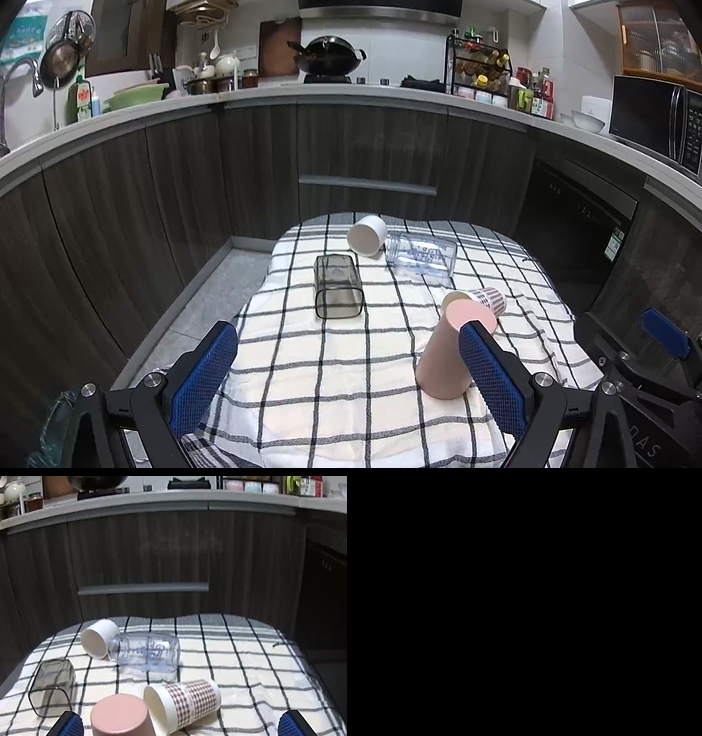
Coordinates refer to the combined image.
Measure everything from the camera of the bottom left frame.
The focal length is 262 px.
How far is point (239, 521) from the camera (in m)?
0.944
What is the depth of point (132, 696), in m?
0.265
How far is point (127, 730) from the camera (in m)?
0.223
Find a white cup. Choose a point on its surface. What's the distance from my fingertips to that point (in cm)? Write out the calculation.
Where the fingertips would meet: pixel (182, 714), depth: about 12.9 cm
White cup: pixel (98, 636), depth: about 49.9 cm
Forward = object depth - fingertip depth = 49.9 - 12.9 = 37.0 cm
Right of the fingertips: about -16.2 cm
Down from the fingertips: about -4.8 cm
Total distance = sqrt(forward^2 + right^2 + down^2) = sqrt(37.0^2 + (-16.2)^2 + (-4.8)^2) = 40.7 cm
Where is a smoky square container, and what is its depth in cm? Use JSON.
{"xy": [51, 686], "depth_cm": 35.6}
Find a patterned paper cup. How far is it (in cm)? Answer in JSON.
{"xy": [183, 704], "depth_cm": 32.8}
